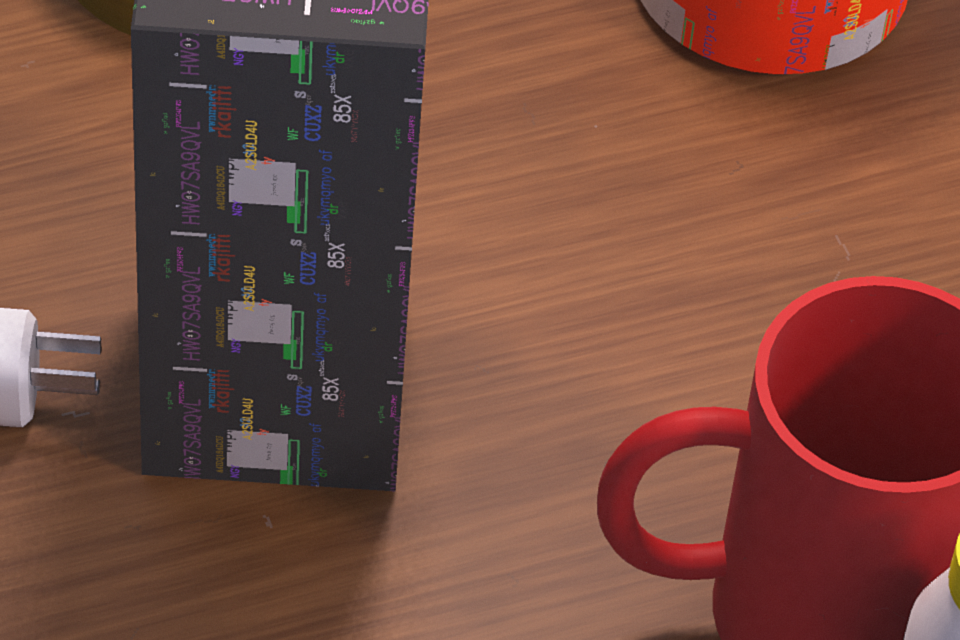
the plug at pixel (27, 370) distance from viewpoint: 104 cm
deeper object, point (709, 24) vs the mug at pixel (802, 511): Point (709, 24)
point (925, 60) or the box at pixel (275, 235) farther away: Point (925, 60)
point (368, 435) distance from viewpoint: 104 cm
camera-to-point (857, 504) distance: 95 cm
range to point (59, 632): 103 cm
